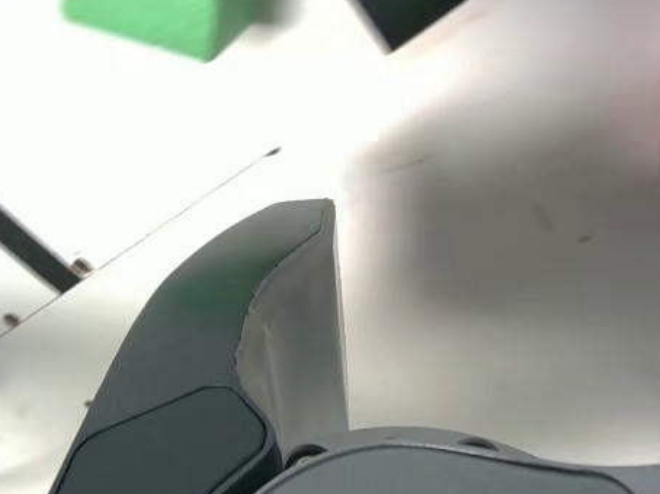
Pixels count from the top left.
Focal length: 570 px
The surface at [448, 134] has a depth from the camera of 18.8 cm.
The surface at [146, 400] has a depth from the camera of 7.4 cm.
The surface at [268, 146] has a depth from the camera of 20.1 cm.
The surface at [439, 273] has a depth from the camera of 22.1 cm.
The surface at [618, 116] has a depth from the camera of 17.5 cm.
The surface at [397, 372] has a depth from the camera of 25.7 cm.
